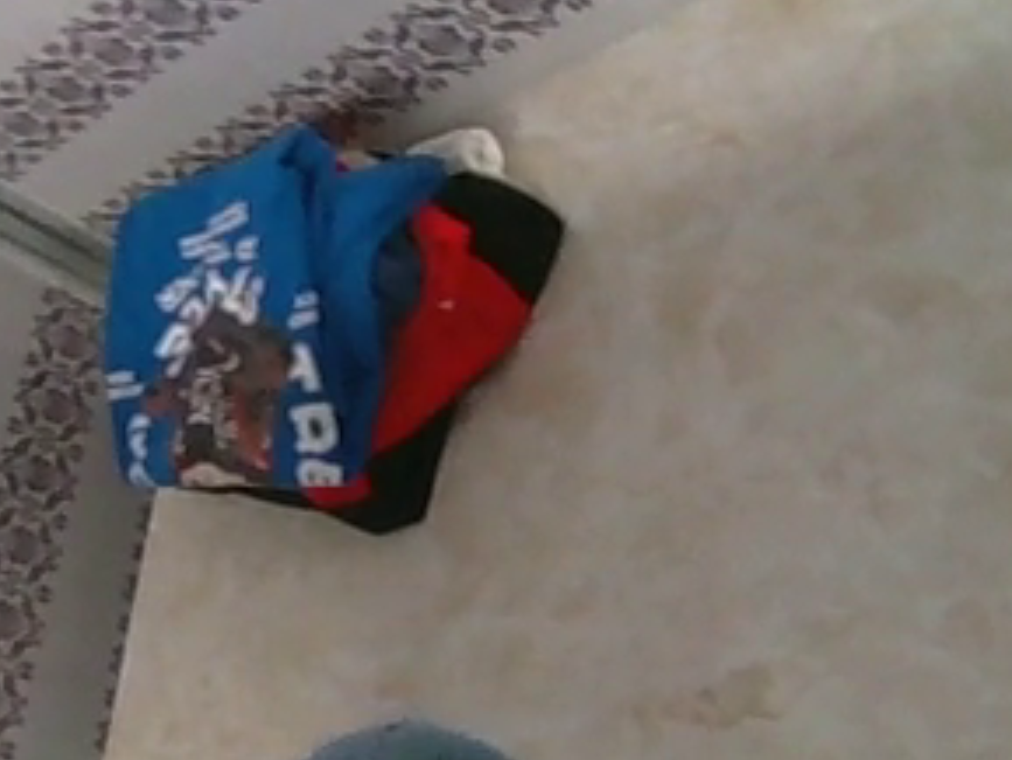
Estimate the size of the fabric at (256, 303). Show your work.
Actual size ≈ 22.1 cm
Opposite edges: (213, 488), (298, 130)
Apparent size = √((298 - 213)² + (488 - 130)²) = 368 px
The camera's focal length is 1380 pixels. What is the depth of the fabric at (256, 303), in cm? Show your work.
Depth = focal length · actual size / apparent size = 1380 · 22.1 / 368 = 82.9 cm
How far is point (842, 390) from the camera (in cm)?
63.3
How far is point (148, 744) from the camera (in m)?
0.940
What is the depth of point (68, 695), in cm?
104.3
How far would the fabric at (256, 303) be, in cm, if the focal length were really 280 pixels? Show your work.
Depth = focal length · actual size / apparent size = 280 · 22.1 / 368 = 16.8 cm
